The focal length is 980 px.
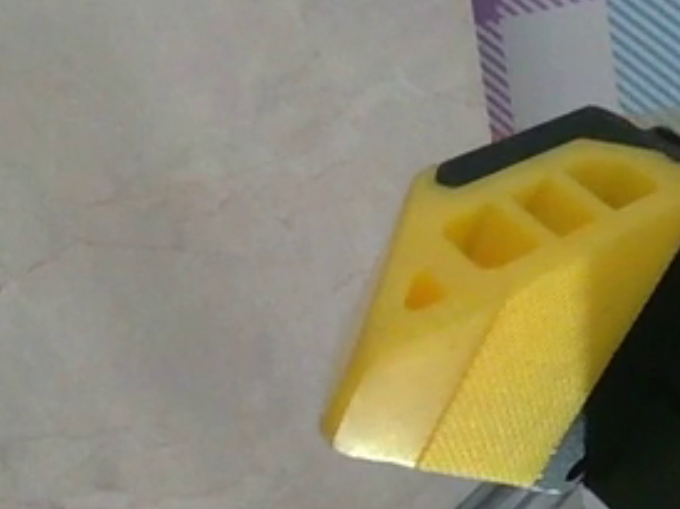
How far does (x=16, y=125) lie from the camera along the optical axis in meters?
0.394

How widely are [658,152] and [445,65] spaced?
0.551 meters

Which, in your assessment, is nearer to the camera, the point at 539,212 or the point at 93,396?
the point at 539,212

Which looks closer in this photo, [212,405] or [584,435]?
[584,435]

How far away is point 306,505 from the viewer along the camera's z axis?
1.746 feet

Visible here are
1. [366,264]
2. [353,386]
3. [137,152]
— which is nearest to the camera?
[353,386]

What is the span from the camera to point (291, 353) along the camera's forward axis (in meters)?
0.529

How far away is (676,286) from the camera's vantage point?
15.1 centimetres

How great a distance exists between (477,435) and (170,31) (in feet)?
1.216

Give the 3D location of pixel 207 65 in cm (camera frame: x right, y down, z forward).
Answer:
(-6.5, -9.2, 48.8)

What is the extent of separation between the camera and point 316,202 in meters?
0.554

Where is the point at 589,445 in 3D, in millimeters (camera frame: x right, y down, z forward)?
(43, 33, 167)

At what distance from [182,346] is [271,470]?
0.094 m

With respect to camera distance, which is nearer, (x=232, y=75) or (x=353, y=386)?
(x=353, y=386)

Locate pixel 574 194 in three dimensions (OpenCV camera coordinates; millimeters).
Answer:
(32, -8, 135)

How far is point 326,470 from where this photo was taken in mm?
548

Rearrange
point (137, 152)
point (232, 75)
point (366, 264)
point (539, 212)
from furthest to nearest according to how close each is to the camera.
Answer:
point (366, 264)
point (232, 75)
point (137, 152)
point (539, 212)

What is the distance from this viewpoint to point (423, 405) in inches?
4.81

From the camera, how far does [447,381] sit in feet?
0.402

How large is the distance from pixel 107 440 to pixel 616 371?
310 mm

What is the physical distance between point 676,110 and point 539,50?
0.118 m

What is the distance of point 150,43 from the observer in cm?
45.7

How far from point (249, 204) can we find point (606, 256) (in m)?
0.386
